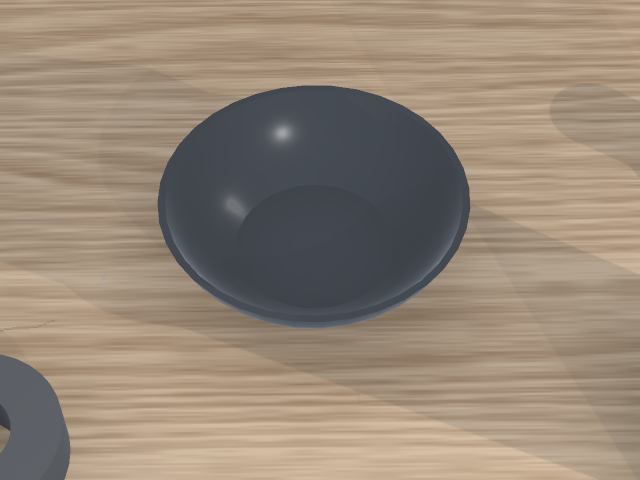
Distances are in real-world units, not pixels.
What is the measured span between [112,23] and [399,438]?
0.261m

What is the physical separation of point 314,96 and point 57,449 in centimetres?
18.5

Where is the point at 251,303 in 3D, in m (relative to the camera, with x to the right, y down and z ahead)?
(-0.026, 0.025, 0.515)

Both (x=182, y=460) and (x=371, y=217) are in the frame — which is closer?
(x=182, y=460)

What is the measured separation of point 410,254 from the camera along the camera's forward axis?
0.534 meters

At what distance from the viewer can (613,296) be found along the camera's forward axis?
1.743ft

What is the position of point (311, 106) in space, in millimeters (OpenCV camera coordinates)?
(-4, -56, 560)

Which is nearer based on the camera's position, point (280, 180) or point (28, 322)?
point (28, 322)

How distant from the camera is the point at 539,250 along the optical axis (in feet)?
1.793

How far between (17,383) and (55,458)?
1.36 inches

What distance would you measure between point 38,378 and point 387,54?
0.234 metres

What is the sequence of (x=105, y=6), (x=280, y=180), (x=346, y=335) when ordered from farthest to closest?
(x=105, y=6), (x=280, y=180), (x=346, y=335)

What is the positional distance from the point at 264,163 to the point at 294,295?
0.214 ft

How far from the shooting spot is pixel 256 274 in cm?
53.4

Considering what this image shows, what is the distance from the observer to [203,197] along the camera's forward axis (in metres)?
0.544

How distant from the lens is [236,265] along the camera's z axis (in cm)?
53.6

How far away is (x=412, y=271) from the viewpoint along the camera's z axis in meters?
0.524

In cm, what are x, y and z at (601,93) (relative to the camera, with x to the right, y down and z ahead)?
(12.8, -6.6, 60.3)

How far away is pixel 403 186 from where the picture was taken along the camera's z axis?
552mm

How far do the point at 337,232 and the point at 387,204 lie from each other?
0.97 inches

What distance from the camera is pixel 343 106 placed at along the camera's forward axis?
55.8 centimetres

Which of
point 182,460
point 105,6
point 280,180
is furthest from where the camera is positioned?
point 105,6

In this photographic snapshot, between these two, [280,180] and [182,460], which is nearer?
[182,460]
